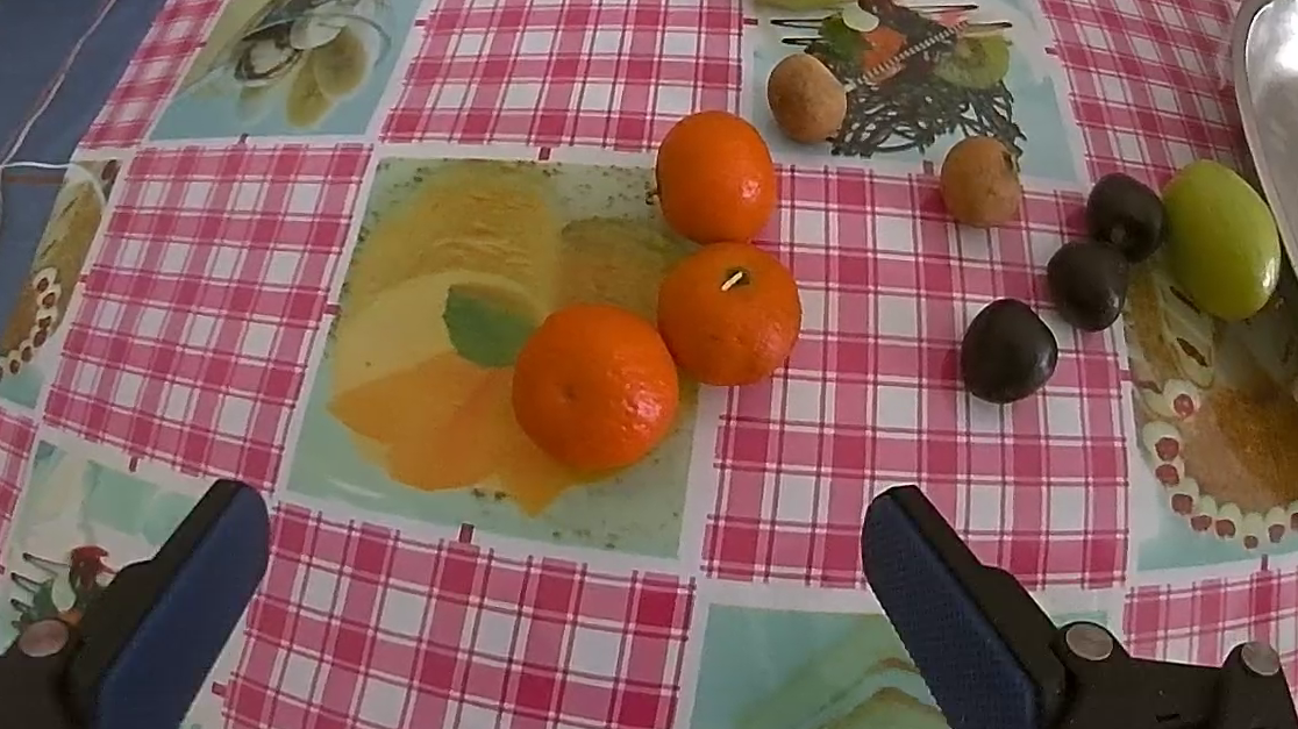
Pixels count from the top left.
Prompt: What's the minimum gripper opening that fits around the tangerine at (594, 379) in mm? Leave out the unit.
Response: 39

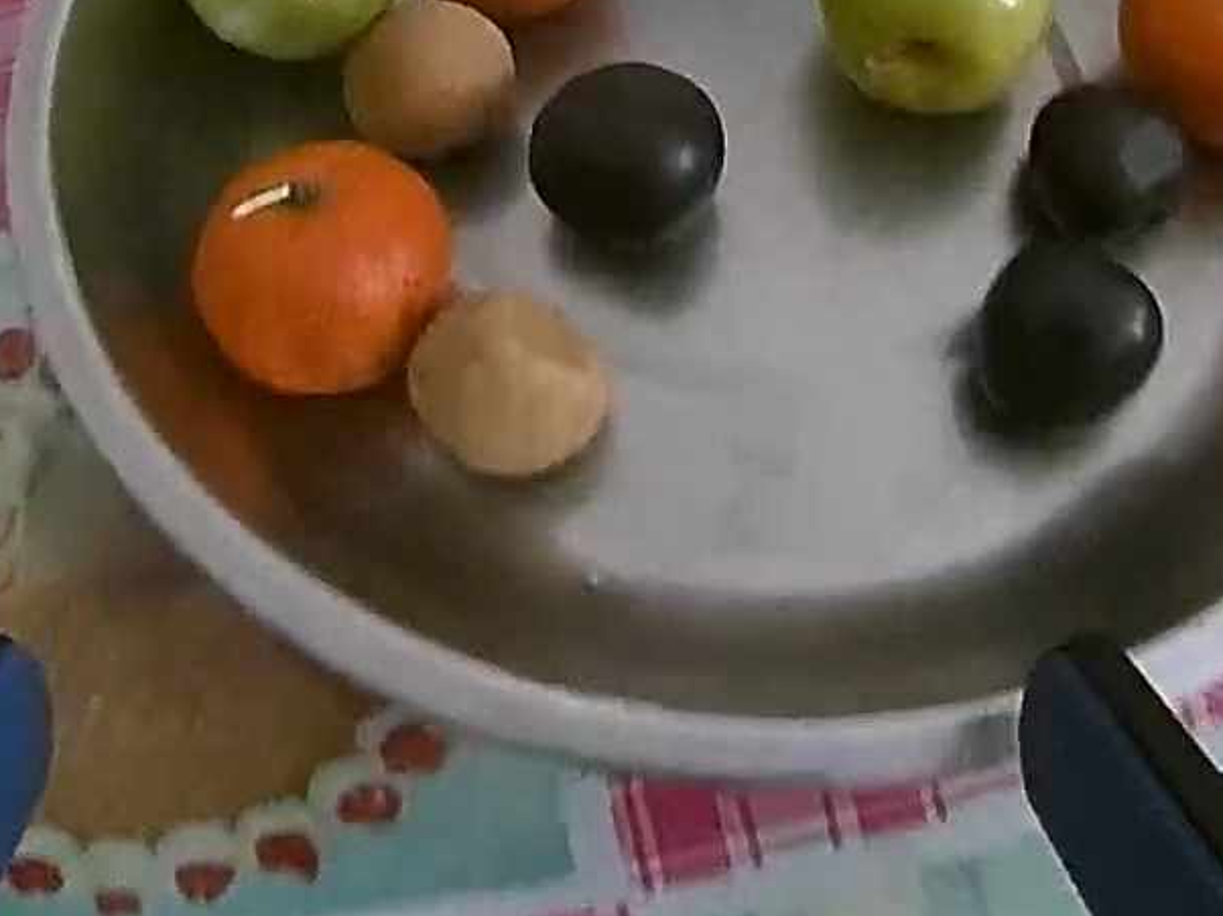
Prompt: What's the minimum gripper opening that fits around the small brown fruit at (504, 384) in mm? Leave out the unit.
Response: 26

